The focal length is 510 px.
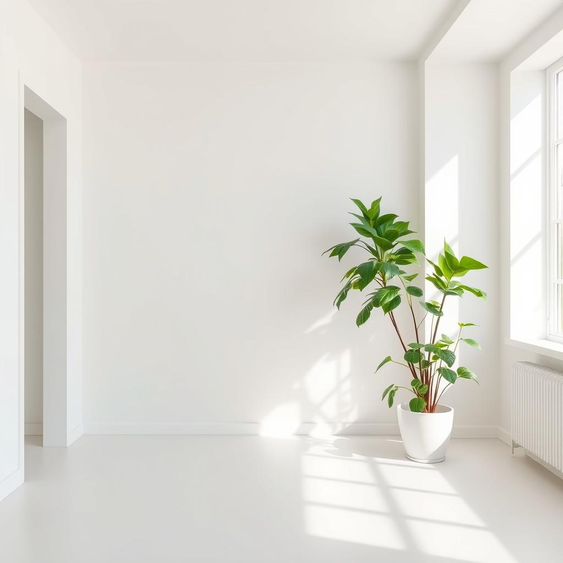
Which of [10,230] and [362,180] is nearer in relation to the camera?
[10,230]

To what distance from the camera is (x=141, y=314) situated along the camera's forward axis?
12.7 ft

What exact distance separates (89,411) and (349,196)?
2.53 m

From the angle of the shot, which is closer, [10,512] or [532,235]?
[10,512]

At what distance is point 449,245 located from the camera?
3.60 metres

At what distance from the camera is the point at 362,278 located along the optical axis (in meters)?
3.17

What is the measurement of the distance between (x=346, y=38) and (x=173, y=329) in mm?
2400

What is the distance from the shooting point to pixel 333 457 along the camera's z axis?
10.8 ft

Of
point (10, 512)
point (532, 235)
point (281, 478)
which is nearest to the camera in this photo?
point (10, 512)

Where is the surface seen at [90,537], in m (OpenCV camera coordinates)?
(-0.84, 1.12, 2.25)

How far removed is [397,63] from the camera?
12.7 feet

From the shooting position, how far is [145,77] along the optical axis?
3857 mm

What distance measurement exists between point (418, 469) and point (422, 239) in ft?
5.28

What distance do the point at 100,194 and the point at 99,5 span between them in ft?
4.25

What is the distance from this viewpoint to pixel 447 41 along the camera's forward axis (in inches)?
133

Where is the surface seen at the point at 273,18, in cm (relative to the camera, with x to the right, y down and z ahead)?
(-5, -165, 322)

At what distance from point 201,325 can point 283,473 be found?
130 cm

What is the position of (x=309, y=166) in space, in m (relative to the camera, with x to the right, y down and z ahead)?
(0.21, -0.86, 3.85)

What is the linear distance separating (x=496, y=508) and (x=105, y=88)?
148 inches

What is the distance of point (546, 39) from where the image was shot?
121 inches

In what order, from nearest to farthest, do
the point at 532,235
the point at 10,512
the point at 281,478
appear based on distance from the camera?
the point at 10,512
the point at 281,478
the point at 532,235

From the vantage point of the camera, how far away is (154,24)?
330 centimetres

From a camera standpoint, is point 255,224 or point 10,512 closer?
point 10,512
